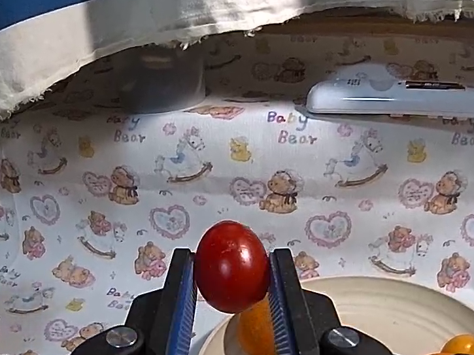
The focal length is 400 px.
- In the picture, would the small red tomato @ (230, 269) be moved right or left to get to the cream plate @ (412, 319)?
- right
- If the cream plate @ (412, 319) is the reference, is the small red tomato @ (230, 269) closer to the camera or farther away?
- closer
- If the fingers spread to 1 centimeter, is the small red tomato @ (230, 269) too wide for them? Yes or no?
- yes
